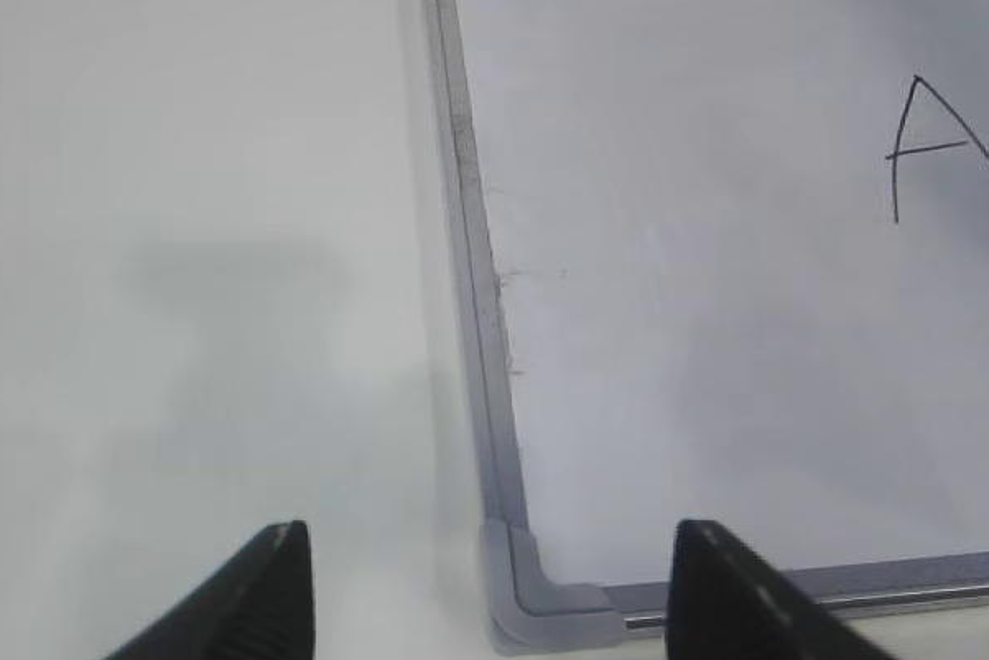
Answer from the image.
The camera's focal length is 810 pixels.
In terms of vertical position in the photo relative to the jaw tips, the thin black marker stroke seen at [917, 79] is further up.
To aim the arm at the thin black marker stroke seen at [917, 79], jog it 22.4 centimeters right and 5.9 centimeters up.
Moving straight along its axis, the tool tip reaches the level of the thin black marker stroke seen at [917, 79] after 35.0 centimeters.
